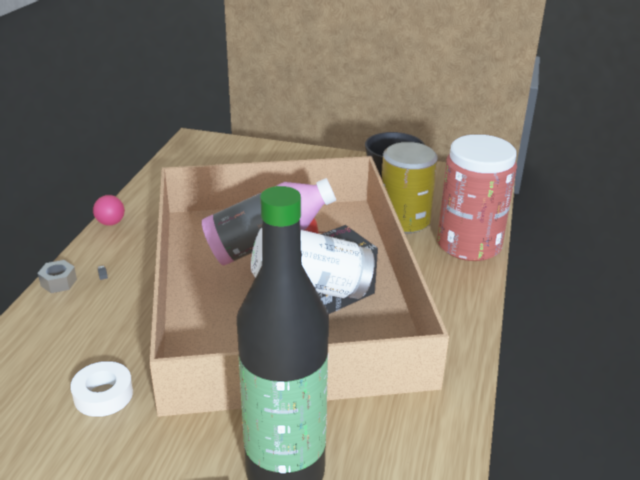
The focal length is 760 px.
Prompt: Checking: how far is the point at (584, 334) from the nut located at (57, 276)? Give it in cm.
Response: roughly 164.2 centimetres

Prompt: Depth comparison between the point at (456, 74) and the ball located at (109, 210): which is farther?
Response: I'd go with the point at (456, 74).

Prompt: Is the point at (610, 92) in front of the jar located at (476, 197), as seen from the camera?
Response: no

